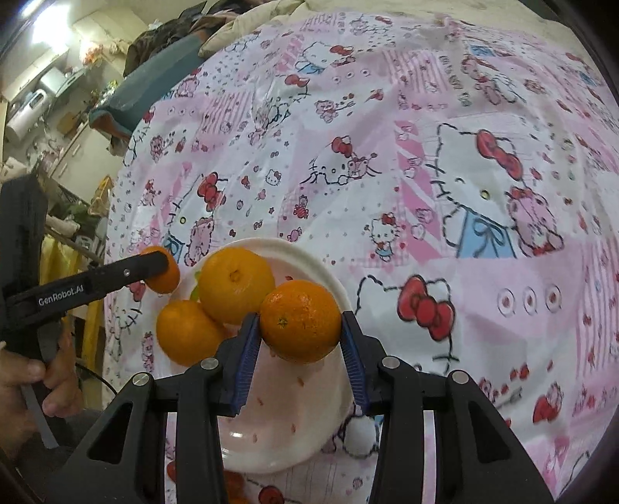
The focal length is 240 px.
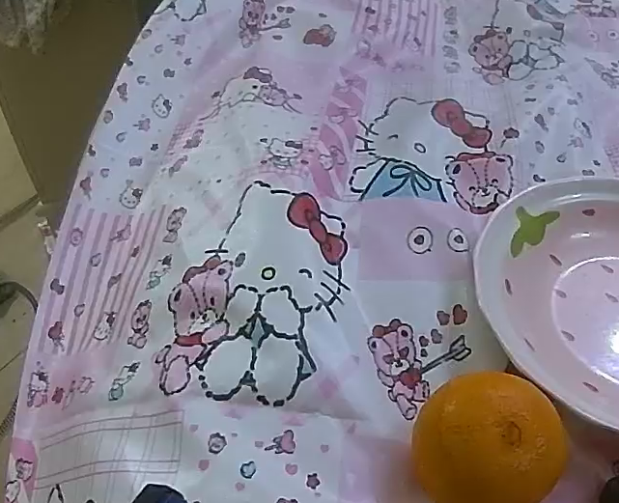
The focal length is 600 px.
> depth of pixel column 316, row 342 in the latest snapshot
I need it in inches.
The camera is 10.7 inches from pixel column 316, row 342 in the latest snapshot.
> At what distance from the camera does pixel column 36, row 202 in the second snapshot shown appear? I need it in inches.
49.7 inches or so.
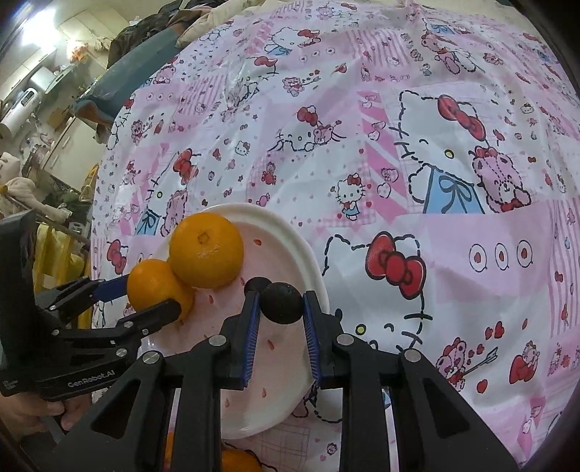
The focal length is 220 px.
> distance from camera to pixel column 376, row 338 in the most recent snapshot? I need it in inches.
Estimated at 4.7 inches.
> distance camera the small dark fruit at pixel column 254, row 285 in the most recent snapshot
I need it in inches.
About 6.4 inches from the camera.
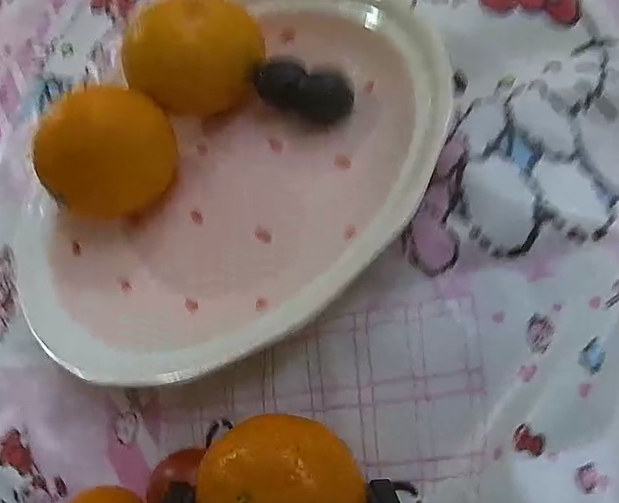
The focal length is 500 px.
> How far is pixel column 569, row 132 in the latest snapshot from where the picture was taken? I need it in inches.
It's 5.8 inches away.
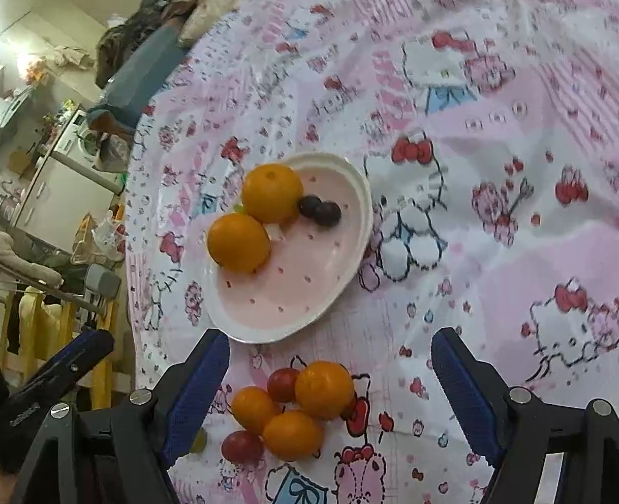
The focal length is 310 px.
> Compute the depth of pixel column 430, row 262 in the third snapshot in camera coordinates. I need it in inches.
The camera is 4.6 inches from pixel column 430, row 262 in the third snapshot.
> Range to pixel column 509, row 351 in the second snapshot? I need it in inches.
Around 9.9 inches.
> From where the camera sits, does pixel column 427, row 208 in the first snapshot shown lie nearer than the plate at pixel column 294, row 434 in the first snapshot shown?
no
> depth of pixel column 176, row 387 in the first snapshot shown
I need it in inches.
Approximately 2.5 inches.
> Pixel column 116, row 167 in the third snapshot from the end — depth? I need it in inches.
Estimated at 13.2 inches.
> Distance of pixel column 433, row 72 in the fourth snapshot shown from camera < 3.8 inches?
no
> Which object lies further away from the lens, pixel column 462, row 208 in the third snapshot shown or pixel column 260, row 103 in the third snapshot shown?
My answer is pixel column 260, row 103 in the third snapshot shown.
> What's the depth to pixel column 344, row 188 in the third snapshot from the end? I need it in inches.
6.7 inches.
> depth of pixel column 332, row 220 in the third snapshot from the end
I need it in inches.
6.6 inches, roughly.
